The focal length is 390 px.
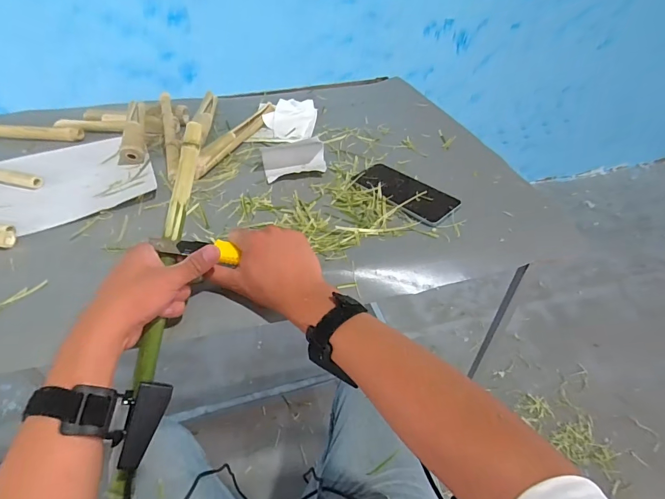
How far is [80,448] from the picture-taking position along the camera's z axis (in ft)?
0.98

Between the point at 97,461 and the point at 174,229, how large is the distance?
0.732 ft

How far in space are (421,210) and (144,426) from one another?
0.42 metres

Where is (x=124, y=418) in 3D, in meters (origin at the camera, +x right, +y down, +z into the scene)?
(-0.179, 0.146, 0.335)

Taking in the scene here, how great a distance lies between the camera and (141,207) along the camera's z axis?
57.7cm

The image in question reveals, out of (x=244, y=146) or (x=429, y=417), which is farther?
(x=244, y=146)

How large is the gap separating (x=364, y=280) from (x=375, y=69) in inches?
49.59

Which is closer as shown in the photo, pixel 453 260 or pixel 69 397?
pixel 69 397

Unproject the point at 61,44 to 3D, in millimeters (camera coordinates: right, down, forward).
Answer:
(-810, -613, 1166)

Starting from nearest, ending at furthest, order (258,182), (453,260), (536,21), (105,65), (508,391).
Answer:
(453,260) → (258,182) → (105,65) → (508,391) → (536,21)

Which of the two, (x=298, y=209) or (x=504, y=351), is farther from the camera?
(x=504, y=351)

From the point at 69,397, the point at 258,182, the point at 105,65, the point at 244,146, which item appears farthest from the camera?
the point at 105,65

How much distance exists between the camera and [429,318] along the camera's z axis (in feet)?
5.31

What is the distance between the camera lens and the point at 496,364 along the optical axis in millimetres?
1450

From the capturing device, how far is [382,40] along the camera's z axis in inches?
55.99

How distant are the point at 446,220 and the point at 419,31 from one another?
1.19 meters

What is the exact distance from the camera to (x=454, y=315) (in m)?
1.61

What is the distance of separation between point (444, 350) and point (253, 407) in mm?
754

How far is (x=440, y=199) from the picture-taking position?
57.8cm

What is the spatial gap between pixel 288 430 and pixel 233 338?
0.35 m

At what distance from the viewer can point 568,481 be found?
247 mm

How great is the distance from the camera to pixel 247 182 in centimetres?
62.7

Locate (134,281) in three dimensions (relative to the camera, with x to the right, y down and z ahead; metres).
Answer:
(-0.185, 0.030, 0.364)
